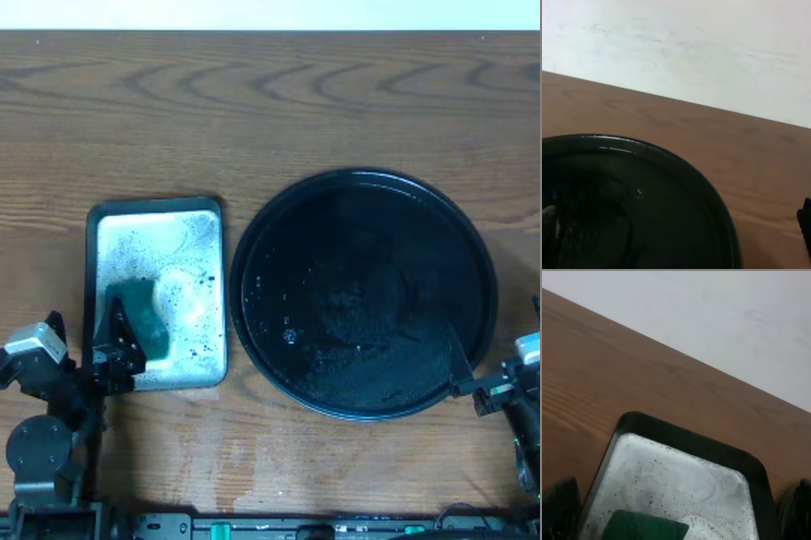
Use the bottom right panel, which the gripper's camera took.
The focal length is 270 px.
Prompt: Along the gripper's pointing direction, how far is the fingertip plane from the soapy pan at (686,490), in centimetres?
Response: Approximately 14.2 centimetres.

